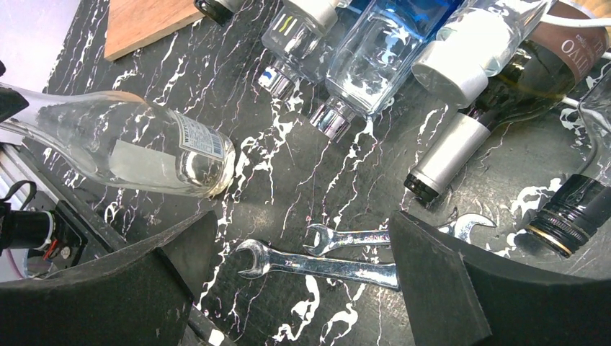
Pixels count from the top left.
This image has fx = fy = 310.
Which side of the small labelled bottle near x=398, y=24 is its near side to the gripper, right or left, as the camera sees it?
Answer: left
In pixel coordinates, is x of the black-labelled bottle near x=567, y=221 minus x of the small labelled bottle near x=398, y=24 positive or negative?
Answer: positive
